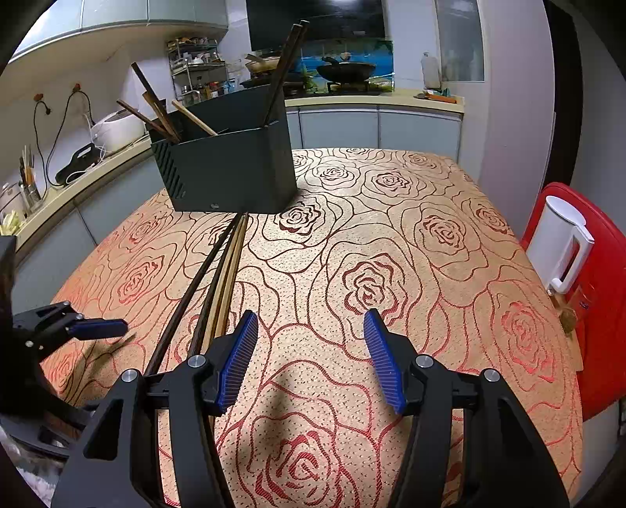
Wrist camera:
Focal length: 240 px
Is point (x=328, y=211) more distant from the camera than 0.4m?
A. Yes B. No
B. No
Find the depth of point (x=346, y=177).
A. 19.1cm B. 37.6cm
B. 37.6cm
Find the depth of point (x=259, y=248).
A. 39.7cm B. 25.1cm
B. 25.1cm
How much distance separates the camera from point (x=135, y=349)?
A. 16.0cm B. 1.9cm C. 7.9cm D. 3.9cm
A. 16.0cm
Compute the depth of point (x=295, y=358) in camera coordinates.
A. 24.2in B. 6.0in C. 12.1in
B. 6.0in
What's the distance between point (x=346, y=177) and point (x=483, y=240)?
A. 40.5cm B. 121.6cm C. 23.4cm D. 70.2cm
C. 23.4cm
